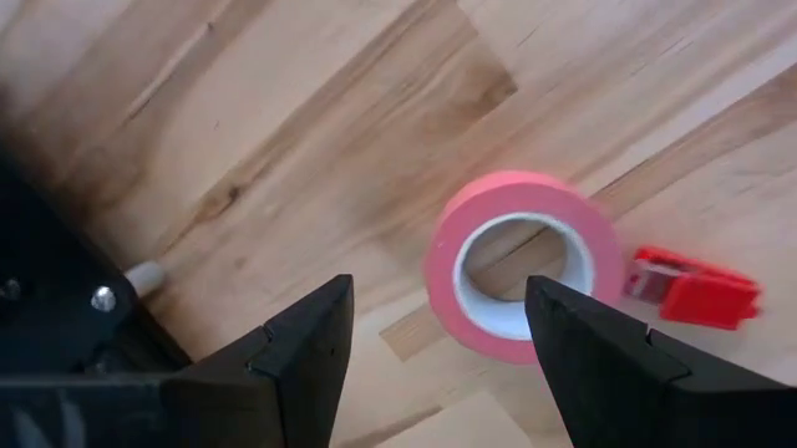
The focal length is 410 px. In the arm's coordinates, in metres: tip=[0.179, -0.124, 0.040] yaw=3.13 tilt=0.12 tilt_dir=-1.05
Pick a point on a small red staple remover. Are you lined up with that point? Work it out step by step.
Small red staple remover: pixel (704, 294)
Going straight down, the gripper lands at: (437, 269)
Offset right in the picture ≈ 0.090 m
Offset up in the picture ≈ -0.010 m
Picture right, in the arm's axes = (cos(yaw), sin(yaw)) = (cos(3.13), sin(3.13)) = (-1.000, 0.012)
Picture up, in the arm's axes = (-sin(yaw), cos(yaw)) = (-0.012, -1.000)
Move = offset right × picture right + offset up × picture up = 0.090 × (-1.000, 0.012) + (-0.010) × (-0.012, -1.000) = (-0.090, 0.011) m
Target = tip + move = (0.179, -0.124) + (-0.090, 0.011) = (0.089, -0.113) m
Length of the move = √((-0.090)² + 0.011²) = 0.091 m
Lined up (within 0.02 m)? 0.091 ≥ 0.02, so no
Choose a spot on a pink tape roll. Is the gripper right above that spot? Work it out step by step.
Pink tape roll: pixel (513, 194)
Going straight down, the gripper lands at: (437, 269)
Offset right in the picture ≈ 0.023 m
Offset up in the picture ≈ 0.024 m
Picture right, in the arm's axes = (cos(yaw), sin(yaw)) = (cos(3.13), sin(3.13)) = (-1.000, 0.012)
Picture up, in the arm's axes = (-sin(yaw), cos(yaw)) = (-0.012, -1.000)
Move = offset right × picture right + offset up × picture up = 0.023 × (-1.000, 0.012) + 0.024 × (-0.012, -1.000) = (-0.023, -0.024) m
Target = tip + move = (0.179, -0.124) + (-0.023, -0.024) = (0.156, -0.148) m
Length of the move = √((-0.023)² + (-0.024)²) = 0.033 m
Lined up (within 0.02 m)? 0.033 ≥ 0.02, so no
